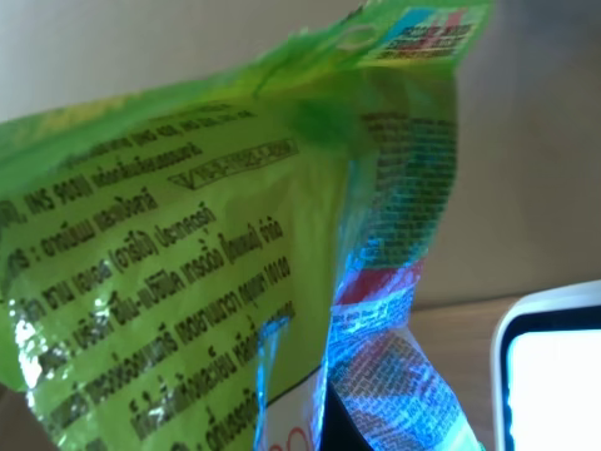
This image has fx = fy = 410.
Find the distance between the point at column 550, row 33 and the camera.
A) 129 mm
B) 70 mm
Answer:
A)
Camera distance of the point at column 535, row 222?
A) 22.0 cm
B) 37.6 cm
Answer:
A)
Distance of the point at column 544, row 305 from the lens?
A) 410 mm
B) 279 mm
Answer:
B)
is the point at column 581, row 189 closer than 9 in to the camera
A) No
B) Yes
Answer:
B)
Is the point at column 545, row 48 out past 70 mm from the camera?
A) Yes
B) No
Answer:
A)
